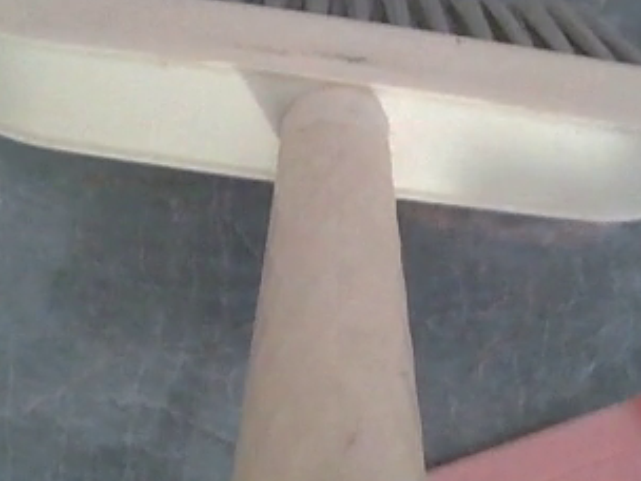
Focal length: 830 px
Query: How far are the surface at (281, 36) and the surface at (49, 190) from each other in centimetres?
Result: 16.0 cm.
Query: Please verify whether the lens is less than 30 cm from the surface at (53, 136).
Result: Yes.
Query: From this vantage point, how far off is the surface at (123, 171) in centimetres?
Result: 29.4 cm.
